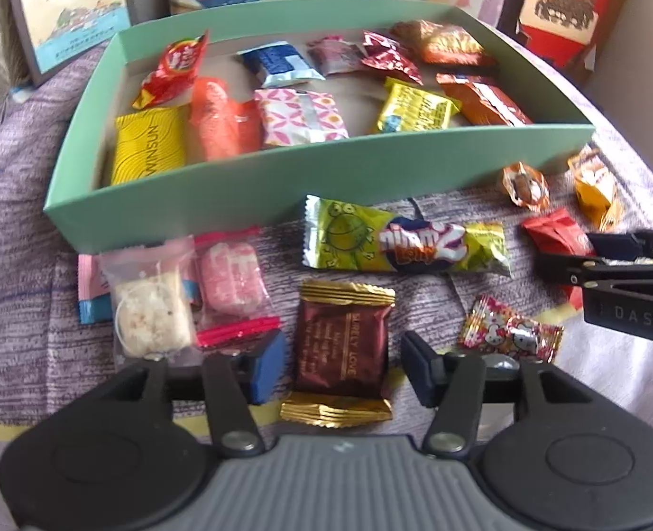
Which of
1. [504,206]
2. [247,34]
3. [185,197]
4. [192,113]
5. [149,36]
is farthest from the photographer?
[247,34]

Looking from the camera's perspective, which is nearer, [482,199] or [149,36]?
[482,199]

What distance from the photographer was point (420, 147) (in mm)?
182

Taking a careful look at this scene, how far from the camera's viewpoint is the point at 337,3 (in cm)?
29.3

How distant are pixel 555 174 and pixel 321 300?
0.234m

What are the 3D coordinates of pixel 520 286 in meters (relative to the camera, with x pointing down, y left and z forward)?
(0.014, -0.120, 0.195)

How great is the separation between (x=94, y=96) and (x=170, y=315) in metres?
0.190

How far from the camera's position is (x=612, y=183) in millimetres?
218

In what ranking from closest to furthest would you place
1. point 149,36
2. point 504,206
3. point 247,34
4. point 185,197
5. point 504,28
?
point 185,197 < point 504,206 < point 149,36 < point 247,34 < point 504,28

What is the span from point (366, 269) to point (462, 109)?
18.6 centimetres

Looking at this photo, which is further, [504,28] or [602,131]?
[504,28]

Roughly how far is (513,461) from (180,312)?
145 mm

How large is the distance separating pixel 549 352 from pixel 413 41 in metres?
0.317

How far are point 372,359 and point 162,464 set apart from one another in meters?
0.114

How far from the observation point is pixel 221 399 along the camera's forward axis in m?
0.076

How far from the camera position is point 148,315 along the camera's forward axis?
149mm

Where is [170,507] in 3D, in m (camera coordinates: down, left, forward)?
(0.038, 0.025, 0.042)

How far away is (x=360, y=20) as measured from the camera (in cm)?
31.6

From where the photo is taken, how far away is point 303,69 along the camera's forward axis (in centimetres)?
26.9

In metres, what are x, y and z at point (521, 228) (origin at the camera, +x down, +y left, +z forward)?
(-0.025, -0.136, 0.219)

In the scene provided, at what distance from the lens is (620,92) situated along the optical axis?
846 millimetres

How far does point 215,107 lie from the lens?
0.685 ft
